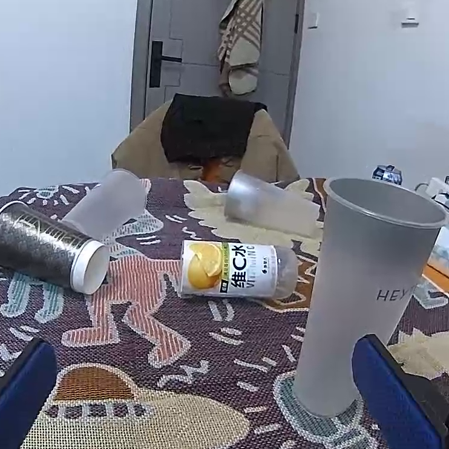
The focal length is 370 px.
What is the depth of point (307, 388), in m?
0.274
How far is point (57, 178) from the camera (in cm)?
182.9
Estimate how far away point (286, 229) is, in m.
0.619
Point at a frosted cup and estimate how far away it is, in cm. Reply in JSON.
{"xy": [255, 201], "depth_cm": 61.5}
